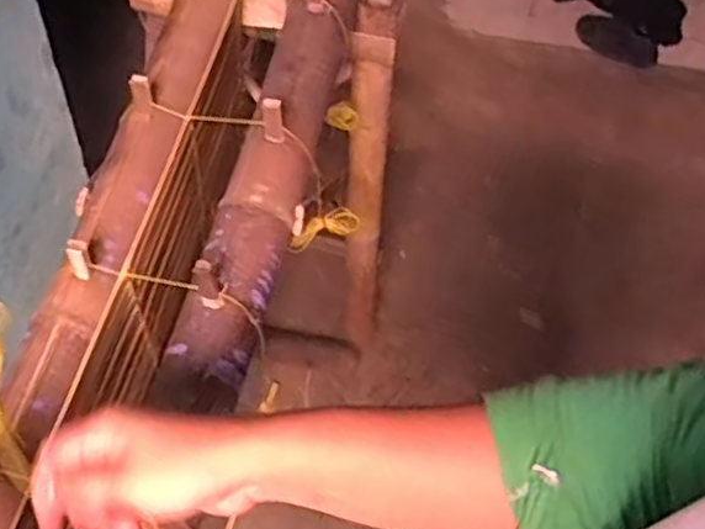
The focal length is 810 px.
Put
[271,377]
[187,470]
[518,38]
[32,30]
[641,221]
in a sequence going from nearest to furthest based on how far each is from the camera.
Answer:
[187,470]
[32,30]
[271,377]
[641,221]
[518,38]

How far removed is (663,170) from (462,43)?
57.7cm

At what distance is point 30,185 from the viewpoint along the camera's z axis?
1.127 m

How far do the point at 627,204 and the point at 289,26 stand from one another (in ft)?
4.111

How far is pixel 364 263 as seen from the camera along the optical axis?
133.3cm

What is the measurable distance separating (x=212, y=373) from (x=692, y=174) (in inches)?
63.03

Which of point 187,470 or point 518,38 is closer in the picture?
point 187,470

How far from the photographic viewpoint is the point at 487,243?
1.826 meters

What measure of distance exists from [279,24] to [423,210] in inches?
37.30

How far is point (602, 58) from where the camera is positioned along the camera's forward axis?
2.122 meters

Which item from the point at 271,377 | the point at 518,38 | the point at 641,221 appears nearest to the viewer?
the point at 271,377

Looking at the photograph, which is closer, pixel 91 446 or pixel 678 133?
pixel 91 446

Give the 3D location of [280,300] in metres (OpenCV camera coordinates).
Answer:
(-0.156, 0.075, 1.713)

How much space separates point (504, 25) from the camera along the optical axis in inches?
82.98

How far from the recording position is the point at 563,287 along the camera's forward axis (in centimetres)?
180.8

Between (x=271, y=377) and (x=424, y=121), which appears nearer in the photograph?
(x=271, y=377)

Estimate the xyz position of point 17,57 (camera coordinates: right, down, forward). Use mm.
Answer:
(-428, -265, 992)

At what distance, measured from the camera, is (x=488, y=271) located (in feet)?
5.895

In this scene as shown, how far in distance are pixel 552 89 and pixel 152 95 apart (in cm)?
147.1

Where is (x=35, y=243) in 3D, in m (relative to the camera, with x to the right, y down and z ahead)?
(-0.476, -0.031, 1.172)

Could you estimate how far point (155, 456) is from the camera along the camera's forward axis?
45.5cm

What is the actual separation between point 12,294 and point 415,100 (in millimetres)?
1134

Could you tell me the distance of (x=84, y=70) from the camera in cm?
229.4
